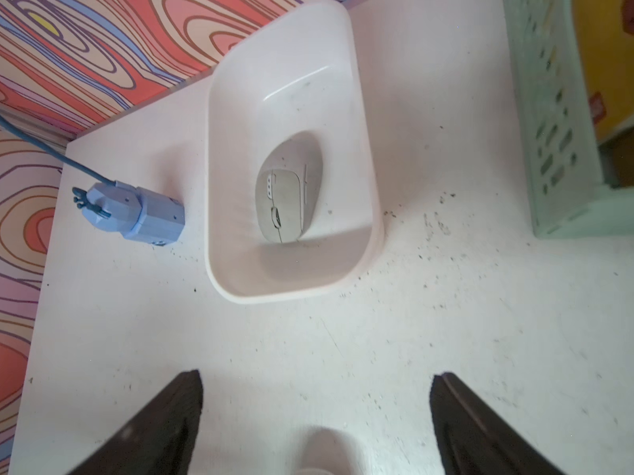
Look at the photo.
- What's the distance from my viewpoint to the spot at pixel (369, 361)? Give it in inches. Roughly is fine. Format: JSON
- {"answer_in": 9}
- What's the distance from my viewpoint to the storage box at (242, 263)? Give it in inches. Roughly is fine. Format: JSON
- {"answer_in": 11}
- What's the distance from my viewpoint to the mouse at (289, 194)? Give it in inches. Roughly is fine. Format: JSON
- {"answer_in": 10}
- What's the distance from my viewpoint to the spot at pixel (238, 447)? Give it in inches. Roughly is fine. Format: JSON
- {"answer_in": 11}
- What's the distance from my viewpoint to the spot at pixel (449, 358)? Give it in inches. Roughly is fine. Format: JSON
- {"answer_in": 8}
